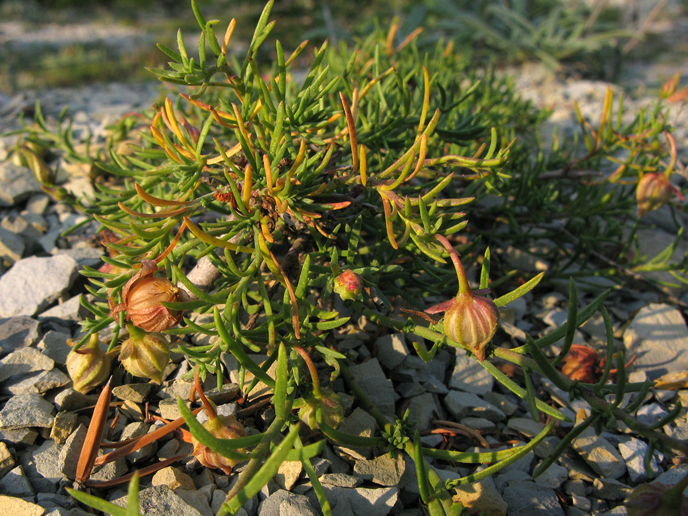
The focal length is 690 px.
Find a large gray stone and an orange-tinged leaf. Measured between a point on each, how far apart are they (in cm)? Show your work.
Large gray stone: at (376, 385), depth ≈ 9.9 cm
Orange-tinged leaf: at (93, 434), depth ≈ 8.3 cm
Difference across the image ≈ 3.5 cm
Depth difference = 9.9 - 8.3 = 1.6 cm
Distance = sqrt(difference across the image^2 + depth difference^2) = sqrt(3.5^2 + 1.6^2) = 3.8 cm
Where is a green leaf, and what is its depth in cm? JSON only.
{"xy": [208, 436], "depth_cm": 6.8}
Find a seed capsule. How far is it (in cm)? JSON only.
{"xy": [149, 300], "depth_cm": 8.0}
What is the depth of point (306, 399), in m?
0.083
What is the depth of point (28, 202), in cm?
13.6
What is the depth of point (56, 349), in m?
0.100
